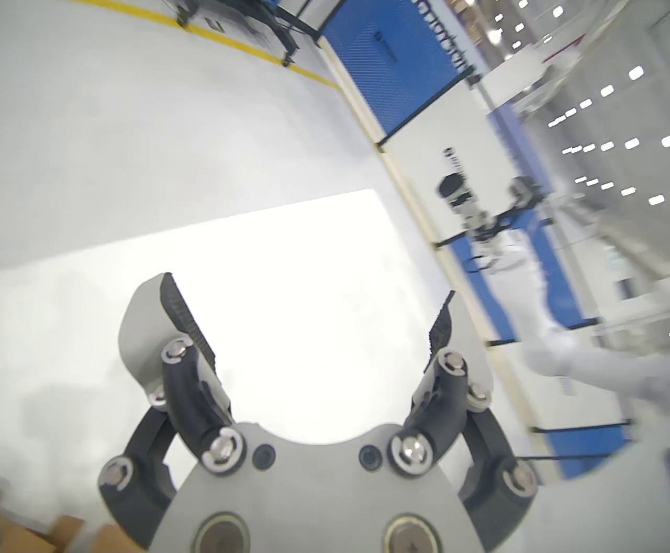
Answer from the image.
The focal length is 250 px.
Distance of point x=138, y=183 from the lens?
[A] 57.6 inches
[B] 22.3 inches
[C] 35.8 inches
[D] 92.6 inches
C
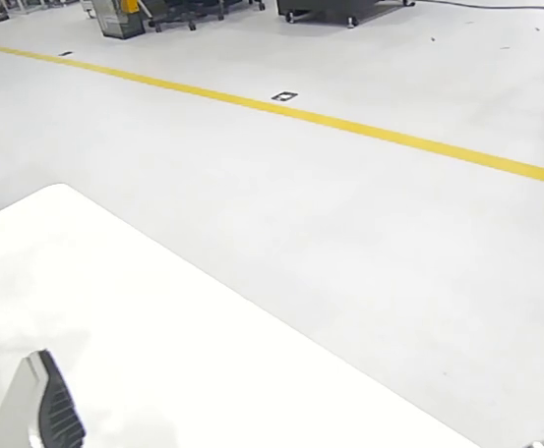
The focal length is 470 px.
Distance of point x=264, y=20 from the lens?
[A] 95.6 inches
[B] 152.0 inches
B
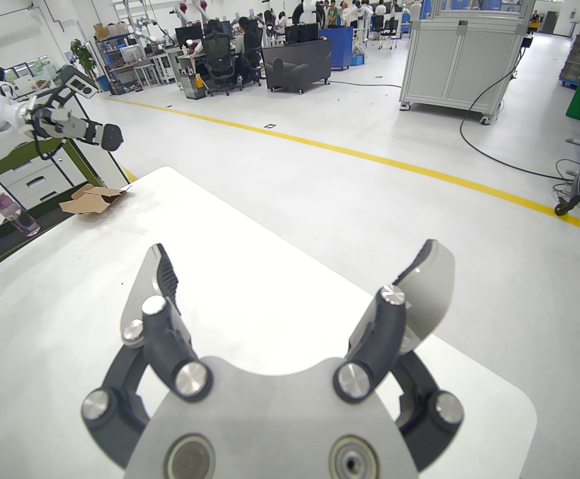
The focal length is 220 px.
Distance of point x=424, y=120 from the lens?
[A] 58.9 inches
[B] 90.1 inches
B
